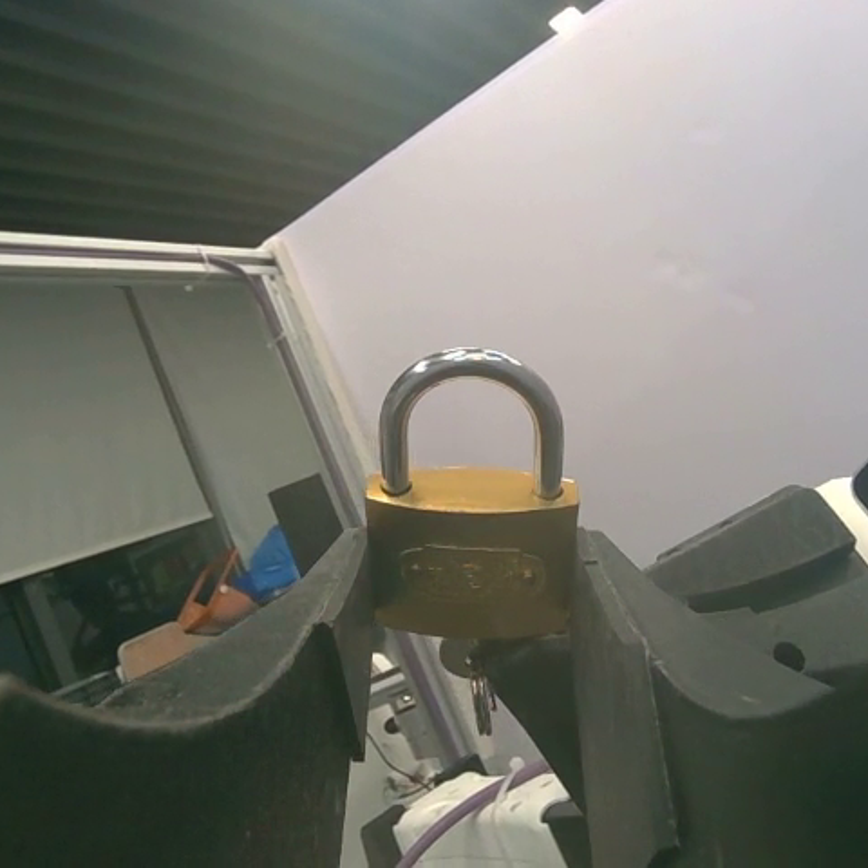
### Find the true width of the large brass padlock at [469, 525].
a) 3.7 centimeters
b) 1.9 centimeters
a) 3.7 centimeters

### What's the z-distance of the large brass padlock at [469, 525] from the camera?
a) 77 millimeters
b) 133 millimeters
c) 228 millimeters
b) 133 millimeters

